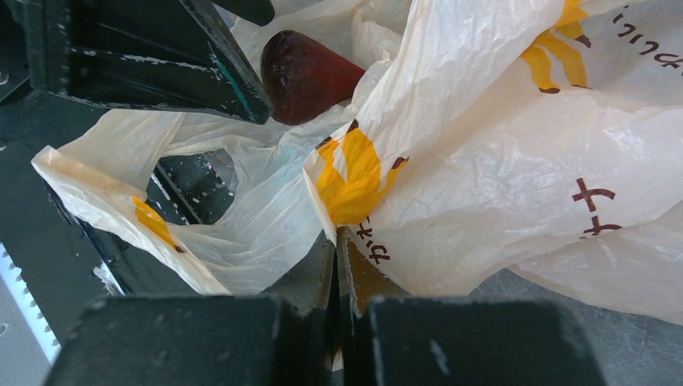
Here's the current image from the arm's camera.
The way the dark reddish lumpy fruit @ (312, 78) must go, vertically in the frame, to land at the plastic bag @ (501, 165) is down.
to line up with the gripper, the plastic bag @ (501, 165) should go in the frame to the left.
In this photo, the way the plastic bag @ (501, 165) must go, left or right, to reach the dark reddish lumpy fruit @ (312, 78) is left.
